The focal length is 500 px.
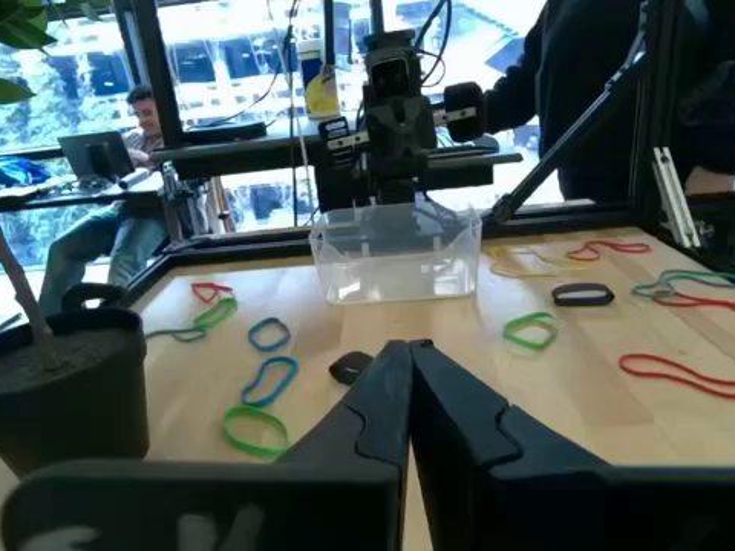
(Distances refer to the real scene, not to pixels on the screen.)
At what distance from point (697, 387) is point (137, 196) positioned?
206.4 centimetres

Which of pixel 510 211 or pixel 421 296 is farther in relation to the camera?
pixel 510 211

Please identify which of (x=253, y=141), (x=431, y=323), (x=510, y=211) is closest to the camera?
(x=431, y=323)

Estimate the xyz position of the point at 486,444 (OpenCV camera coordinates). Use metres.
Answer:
(0.015, 0.022, 0.064)

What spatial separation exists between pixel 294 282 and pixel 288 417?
11.54 inches

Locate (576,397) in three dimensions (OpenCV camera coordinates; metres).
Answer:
(0.159, 0.093, 0.377)

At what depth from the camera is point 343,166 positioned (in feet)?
1.933

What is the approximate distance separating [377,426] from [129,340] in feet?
1.025

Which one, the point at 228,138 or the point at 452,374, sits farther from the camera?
the point at 228,138

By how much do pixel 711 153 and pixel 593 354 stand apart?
501 mm

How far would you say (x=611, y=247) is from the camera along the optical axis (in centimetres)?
65.8

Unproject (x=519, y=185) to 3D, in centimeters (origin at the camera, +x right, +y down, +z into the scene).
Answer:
(22.1, -13.0, 72.2)

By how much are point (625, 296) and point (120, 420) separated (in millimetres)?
487

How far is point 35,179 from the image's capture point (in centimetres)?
251.3

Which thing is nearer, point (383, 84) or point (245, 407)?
point (245, 407)

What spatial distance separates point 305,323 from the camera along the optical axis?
1.773ft

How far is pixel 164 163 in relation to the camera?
1.091 meters

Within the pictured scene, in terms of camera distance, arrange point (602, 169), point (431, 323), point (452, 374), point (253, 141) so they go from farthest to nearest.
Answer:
point (253, 141) → point (602, 169) → point (431, 323) → point (452, 374)

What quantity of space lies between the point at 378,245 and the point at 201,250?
306 mm

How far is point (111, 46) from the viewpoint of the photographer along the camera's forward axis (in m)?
2.614

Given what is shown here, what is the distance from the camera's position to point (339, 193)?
1.058 meters

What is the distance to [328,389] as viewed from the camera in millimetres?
419

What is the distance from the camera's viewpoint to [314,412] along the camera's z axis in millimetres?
391
